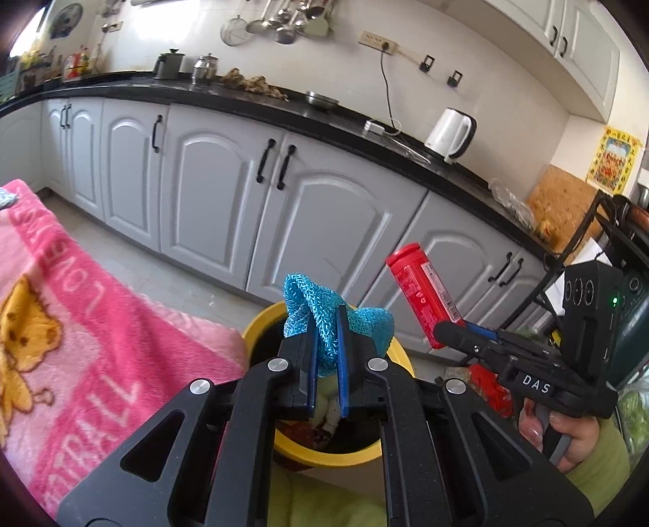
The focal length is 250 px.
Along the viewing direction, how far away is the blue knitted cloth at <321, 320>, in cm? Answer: about 10.4 cm
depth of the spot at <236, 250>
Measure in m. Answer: about 0.799 m
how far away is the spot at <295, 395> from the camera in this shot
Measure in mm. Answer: about 70 mm
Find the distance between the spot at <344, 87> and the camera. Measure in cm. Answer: about 92.2 cm
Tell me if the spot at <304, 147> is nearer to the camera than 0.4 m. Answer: no
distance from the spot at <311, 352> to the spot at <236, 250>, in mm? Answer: about 769 mm
